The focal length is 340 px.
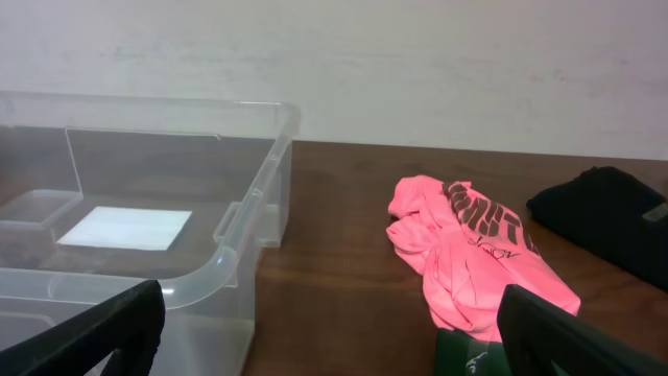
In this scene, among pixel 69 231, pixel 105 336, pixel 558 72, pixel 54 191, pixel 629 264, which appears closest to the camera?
pixel 105 336

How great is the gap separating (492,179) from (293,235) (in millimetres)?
322

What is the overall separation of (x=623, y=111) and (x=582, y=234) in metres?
0.322

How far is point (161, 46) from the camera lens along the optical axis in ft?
1.847

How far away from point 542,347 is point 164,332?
16.3 cm

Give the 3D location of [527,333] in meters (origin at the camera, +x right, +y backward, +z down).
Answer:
(0.049, -0.084, 0.037)

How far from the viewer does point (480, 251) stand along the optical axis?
1.006ft

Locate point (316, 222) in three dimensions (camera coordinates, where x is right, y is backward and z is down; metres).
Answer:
(-0.017, -0.411, 0.044)

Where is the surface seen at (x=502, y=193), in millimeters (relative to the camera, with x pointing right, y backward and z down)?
(243, -478, 10)

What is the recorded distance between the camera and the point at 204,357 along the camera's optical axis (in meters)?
0.189

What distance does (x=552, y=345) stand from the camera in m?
0.075

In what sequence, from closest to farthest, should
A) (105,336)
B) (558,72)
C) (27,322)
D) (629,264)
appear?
(105,336) < (27,322) < (629,264) < (558,72)

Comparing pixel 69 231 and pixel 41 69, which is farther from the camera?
pixel 41 69

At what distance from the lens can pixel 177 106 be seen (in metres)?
0.375

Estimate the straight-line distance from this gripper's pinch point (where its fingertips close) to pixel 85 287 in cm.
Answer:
12.0

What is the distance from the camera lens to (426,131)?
0.597m

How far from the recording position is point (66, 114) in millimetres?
393

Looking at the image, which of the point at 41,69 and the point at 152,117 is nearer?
the point at 152,117

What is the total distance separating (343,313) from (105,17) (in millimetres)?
597

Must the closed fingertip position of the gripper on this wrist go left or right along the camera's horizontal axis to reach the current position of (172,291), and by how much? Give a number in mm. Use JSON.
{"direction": "left", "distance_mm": 67}

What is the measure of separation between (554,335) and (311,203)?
1.249ft

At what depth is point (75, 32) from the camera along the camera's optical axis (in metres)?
0.564

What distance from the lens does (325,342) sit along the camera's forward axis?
0.893 ft

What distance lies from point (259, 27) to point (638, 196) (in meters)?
0.555

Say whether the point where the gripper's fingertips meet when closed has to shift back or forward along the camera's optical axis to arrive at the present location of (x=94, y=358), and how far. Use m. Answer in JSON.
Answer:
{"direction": "back", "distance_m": 0.028}

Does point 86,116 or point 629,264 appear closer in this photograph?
point 629,264

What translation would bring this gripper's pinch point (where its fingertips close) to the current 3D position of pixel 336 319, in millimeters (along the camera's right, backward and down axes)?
(5, -196, 79)
